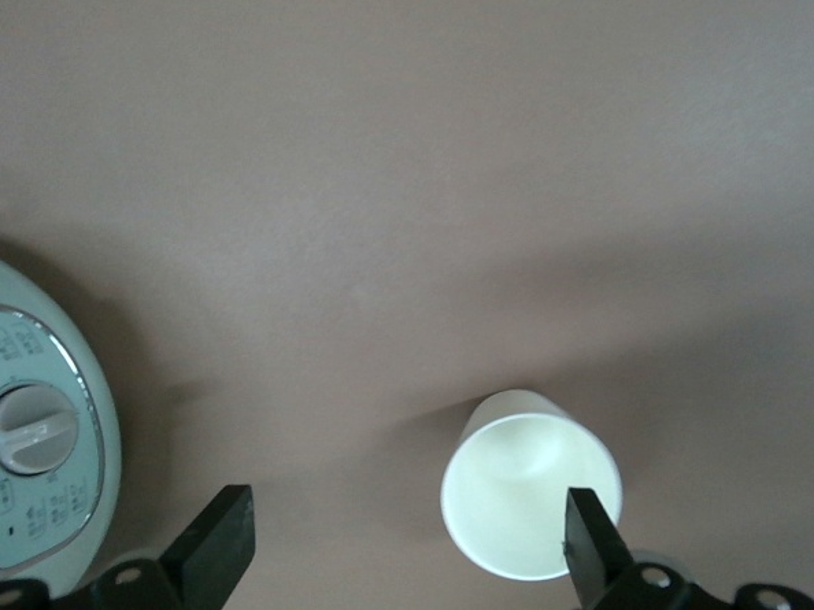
the white cup at (525,453) offset from gripper (L/R) = right: 5.8 centimeters
the white cup at (525,453) forward separation from the fingertips along the approach axis = 14.2 centimeters
